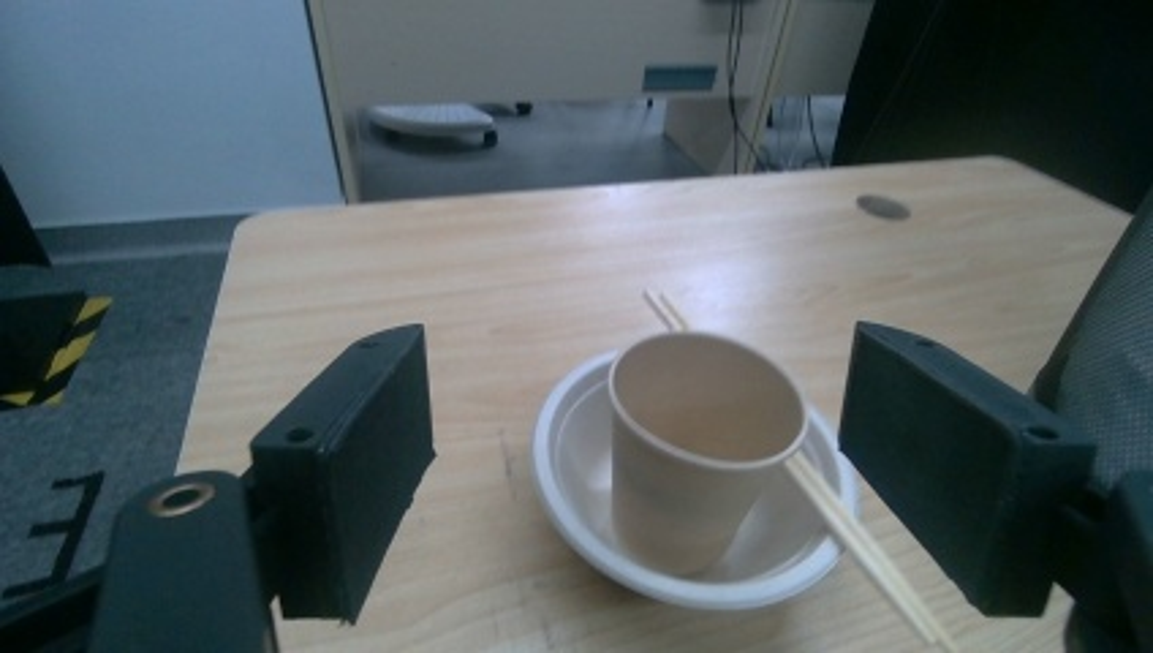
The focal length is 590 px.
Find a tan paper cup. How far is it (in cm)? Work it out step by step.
Location: (705, 401)
Endpoints: (707, 336), (707, 564)
Size in the image = 564 − 336 = 228 px
Actual size ≈ 9.3 cm
Depth = focal length × actual size / size in the image = 590 × 9.3 / 228 = 24.1 cm
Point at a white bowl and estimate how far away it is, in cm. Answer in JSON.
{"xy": [781, 553], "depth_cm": 23.5}
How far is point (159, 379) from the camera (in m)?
1.129
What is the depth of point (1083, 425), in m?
0.300
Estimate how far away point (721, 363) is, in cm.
25.0
